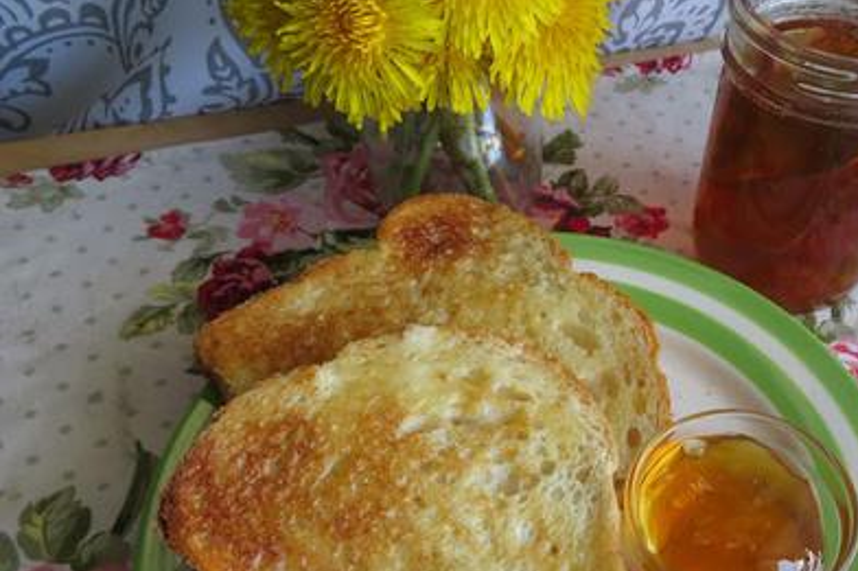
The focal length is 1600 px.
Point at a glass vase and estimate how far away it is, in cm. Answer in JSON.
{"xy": [458, 156], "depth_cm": 50.7}
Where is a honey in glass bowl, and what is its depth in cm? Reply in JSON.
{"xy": [740, 515], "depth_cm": 44.7}
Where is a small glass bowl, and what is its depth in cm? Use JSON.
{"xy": [799, 462], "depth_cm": 45.7}
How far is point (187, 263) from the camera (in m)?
0.544
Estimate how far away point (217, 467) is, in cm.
43.7
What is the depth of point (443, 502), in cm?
43.4
